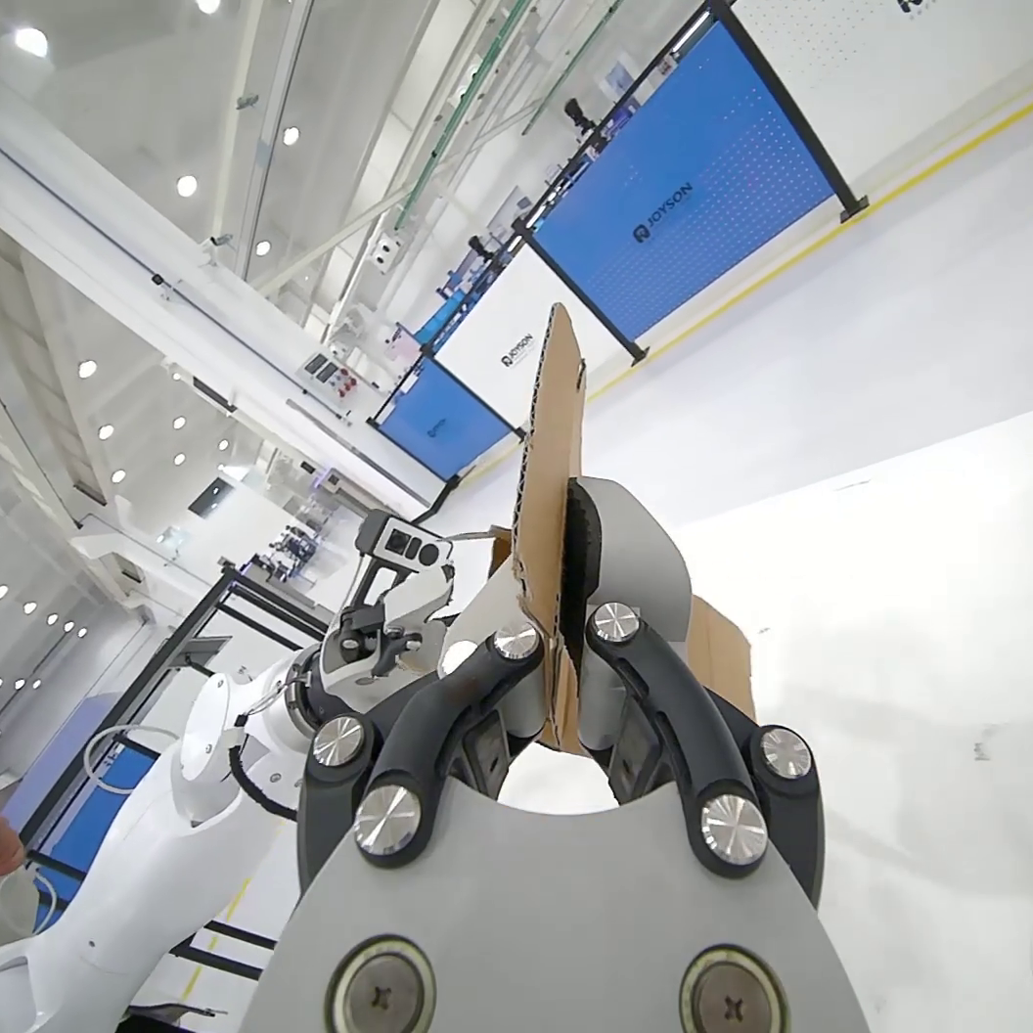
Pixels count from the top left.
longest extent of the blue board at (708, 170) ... 144 centimetres.
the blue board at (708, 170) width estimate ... 92 centimetres.
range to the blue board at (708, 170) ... 233 centimetres.
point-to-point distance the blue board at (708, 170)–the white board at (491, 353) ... 196 centimetres.
